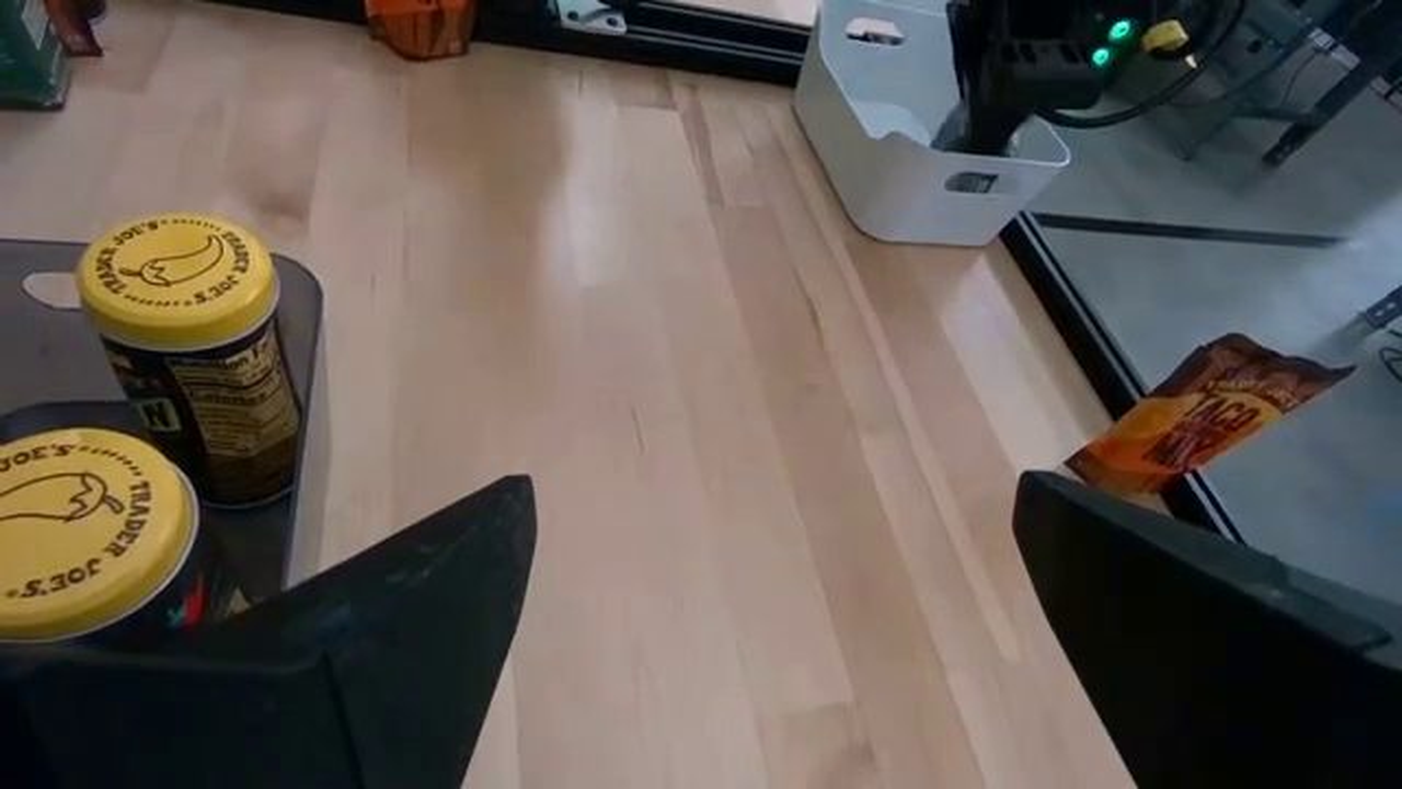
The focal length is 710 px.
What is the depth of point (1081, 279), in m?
2.196
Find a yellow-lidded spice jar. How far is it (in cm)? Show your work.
Location: (178, 275)
Opposite edges: (128, 394), (275, 325)
Apparent size = sqrt((275 - 128)^2 + (394 - 325)^2) = 162 px
Actual size ≈ 4.8 cm
Depth = focal length * actual size / apparent size = 710 * 4.8 / 162 = 21.0 cm
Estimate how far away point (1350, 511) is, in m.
1.842
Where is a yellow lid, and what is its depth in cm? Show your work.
Location: (99, 513)
Opposite edges: (98, 430), (98, 627)
Apparent size = 627 - 430 = 197 px
Actual size ≈ 4.7 cm
Depth = focal length * actual size / apparent size = 710 * 4.7 / 197 = 16.9 cm
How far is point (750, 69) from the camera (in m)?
0.589
